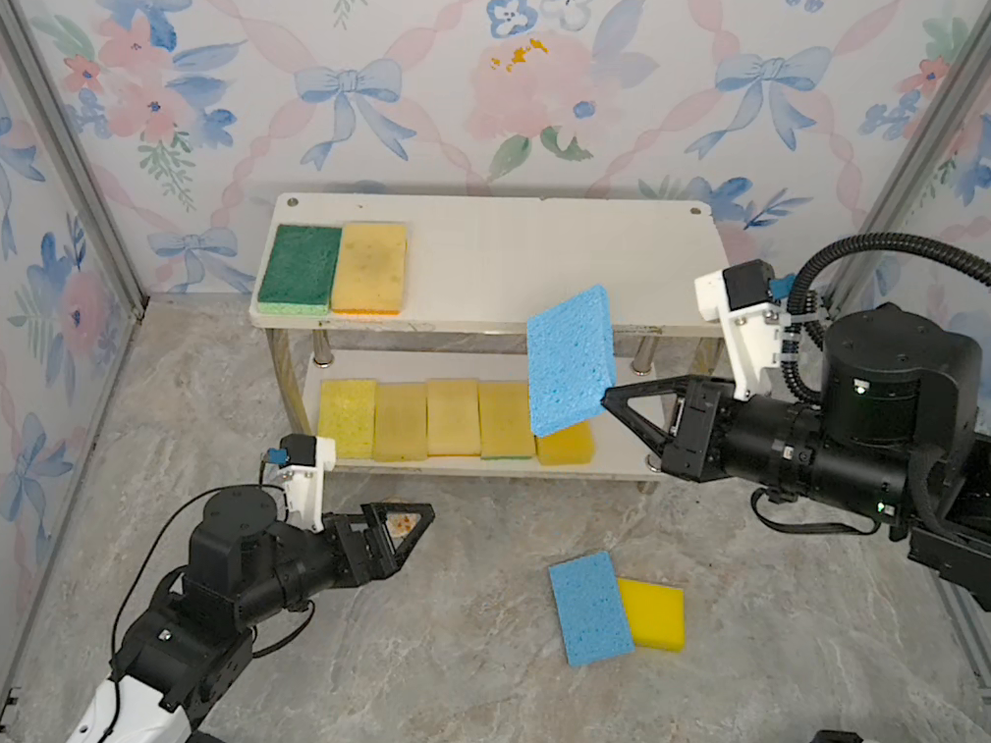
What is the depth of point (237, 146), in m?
1.05
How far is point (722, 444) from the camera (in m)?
0.48
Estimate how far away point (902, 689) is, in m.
0.85
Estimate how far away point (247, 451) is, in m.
1.04
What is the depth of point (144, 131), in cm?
102.8
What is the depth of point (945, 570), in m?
0.39
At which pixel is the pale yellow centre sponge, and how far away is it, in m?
(401, 407), 0.991 m
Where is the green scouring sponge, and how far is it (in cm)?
(301, 265), 74.9 cm
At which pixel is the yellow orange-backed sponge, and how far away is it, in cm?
(453, 422), 97.5 cm
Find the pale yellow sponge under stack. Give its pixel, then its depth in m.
(370, 279), 0.740 m
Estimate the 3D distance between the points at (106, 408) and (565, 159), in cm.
79.9
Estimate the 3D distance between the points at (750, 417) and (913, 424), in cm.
9.9
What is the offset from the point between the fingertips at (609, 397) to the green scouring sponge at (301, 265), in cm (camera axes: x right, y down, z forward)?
-27.2, -12.9, 19.0
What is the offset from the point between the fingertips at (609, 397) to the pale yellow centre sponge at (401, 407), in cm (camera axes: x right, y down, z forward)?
-18.5, 2.7, 43.2
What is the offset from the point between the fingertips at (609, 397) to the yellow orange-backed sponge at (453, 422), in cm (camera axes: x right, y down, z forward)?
-11.4, 4.6, 41.5
